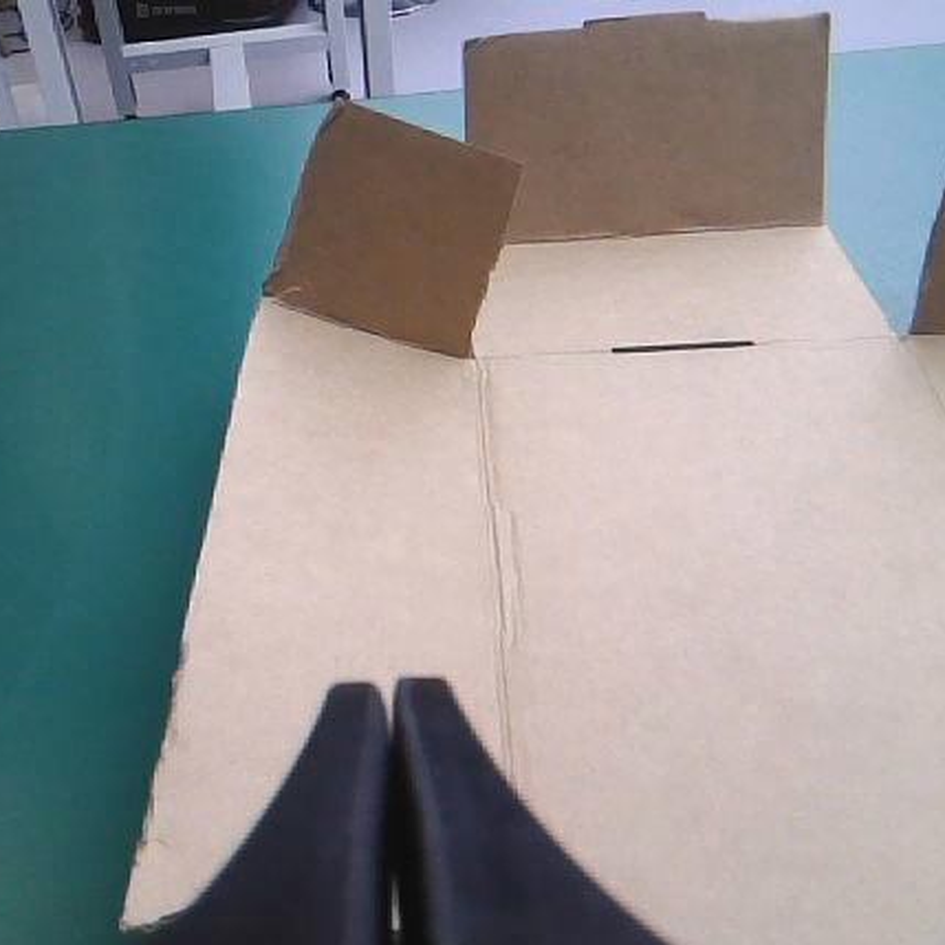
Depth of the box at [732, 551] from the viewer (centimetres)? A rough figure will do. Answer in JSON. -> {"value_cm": 38}
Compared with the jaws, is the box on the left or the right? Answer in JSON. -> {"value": "right"}
